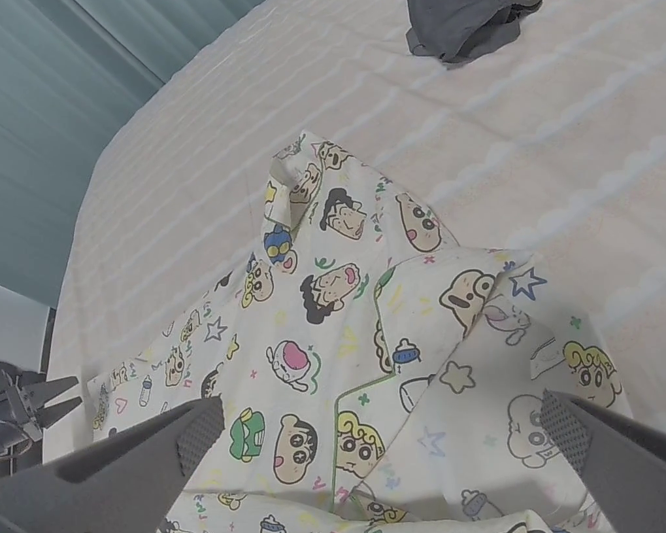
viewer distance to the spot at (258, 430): 29 centimetres
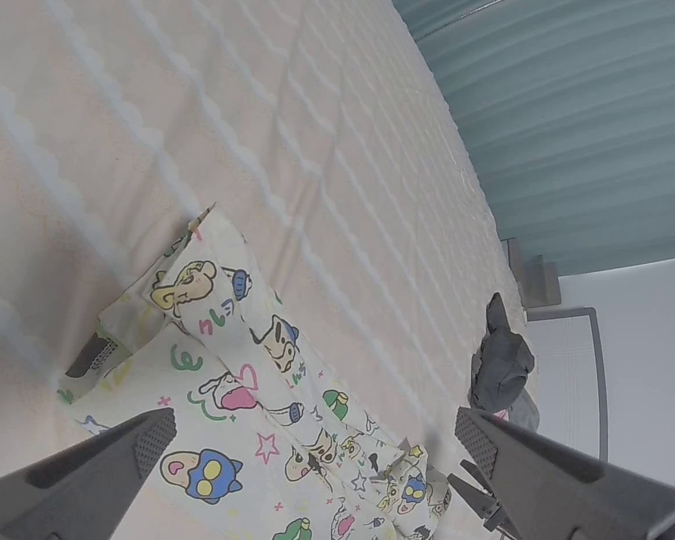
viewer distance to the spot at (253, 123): 28 centimetres
